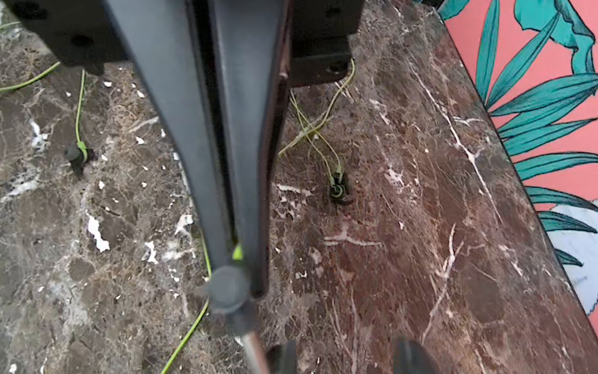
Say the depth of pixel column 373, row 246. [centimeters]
46.8

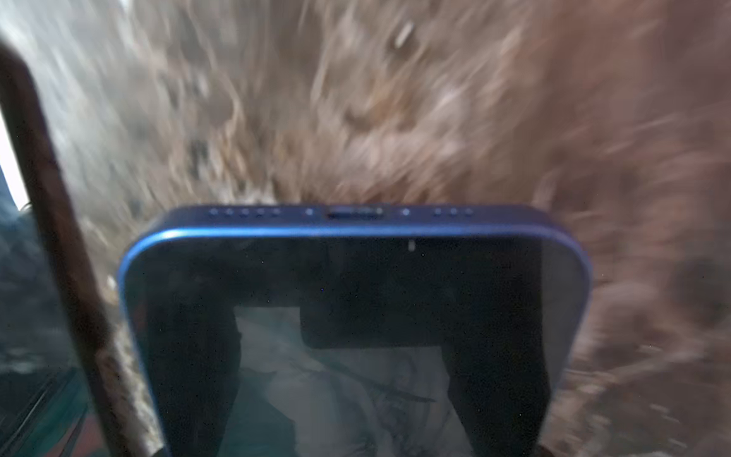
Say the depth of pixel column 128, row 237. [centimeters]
11.0

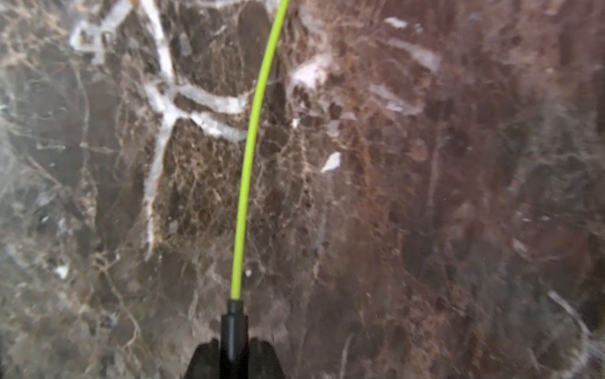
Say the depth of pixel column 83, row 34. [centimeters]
8.7

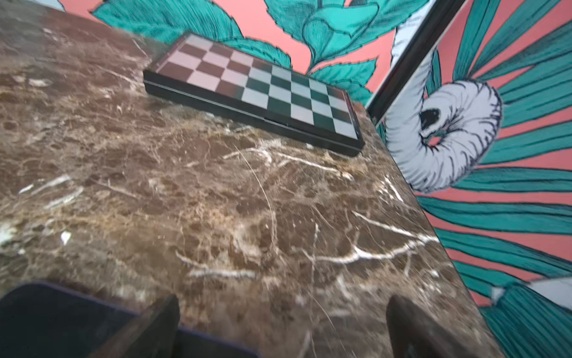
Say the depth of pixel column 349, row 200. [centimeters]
25.8

